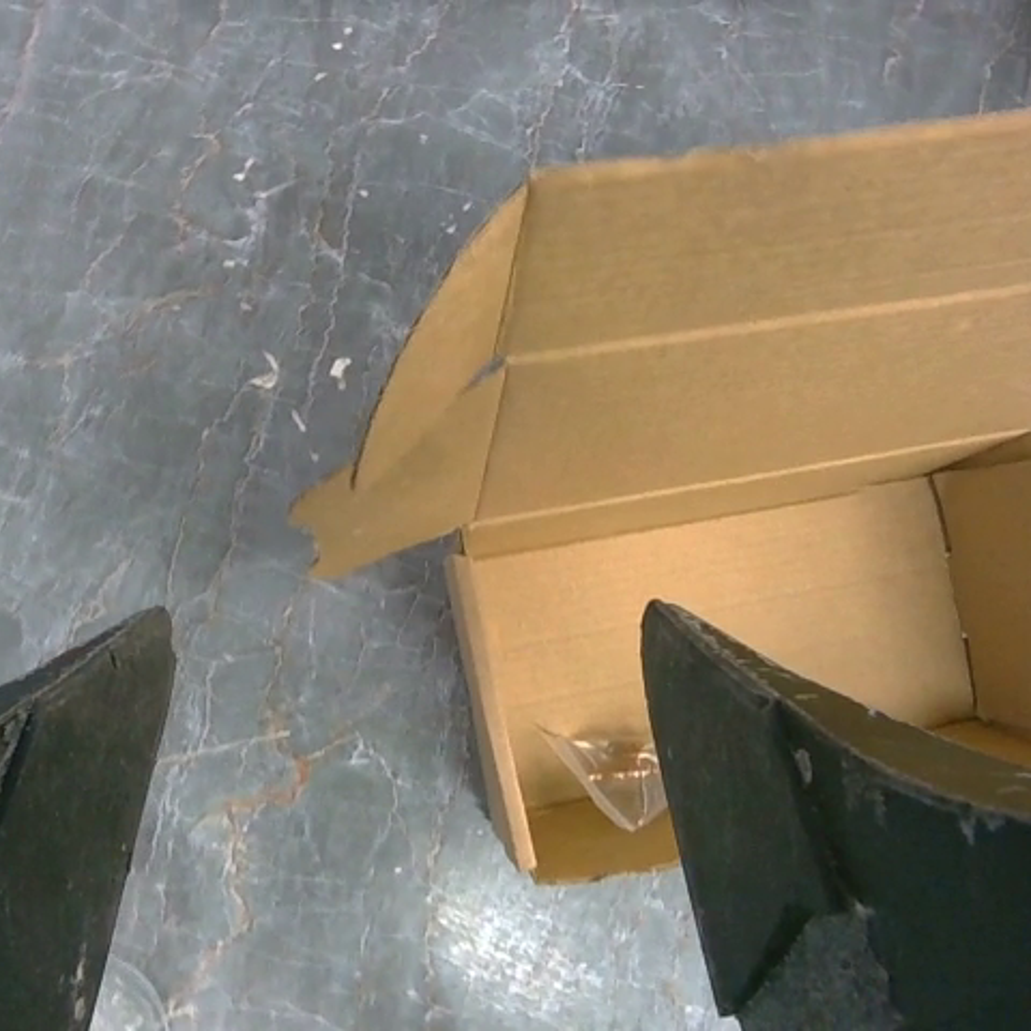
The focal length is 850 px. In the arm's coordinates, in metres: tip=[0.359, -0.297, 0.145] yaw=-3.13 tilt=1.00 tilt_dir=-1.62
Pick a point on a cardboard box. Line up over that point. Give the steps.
Cardboard box: pixel (731, 385)
Spot straight below the gripper: (373, 627)
Offset right in the picture ~ 0.069 m
Offset up in the picture ~ 0.048 m
Picture right, in the arm's axes = (cos(yaw), sin(yaw)) = (cos(-3.13), sin(-3.13)) = (-1.000, -0.012)
Picture up, in the arm's axes = (-sin(yaw), cos(yaw)) = (0.012, -1.000)
Move = offset right * picture right + offset up * picture up = 0.069 * (-1.000, -0.012) + 0.048 * (0.012, -1.000) = (-0.068, -0.049) m
Target = tip + move = (0.359, -0.297) + (-0.068, -0.049) = (0.291, -0.346) m
Length of the move = sqrt((-0.068)**2 + (-0.049)**2) = 0.084 m
Already lined up (within 0.02 m)? 0.084 >= 0.02, so no
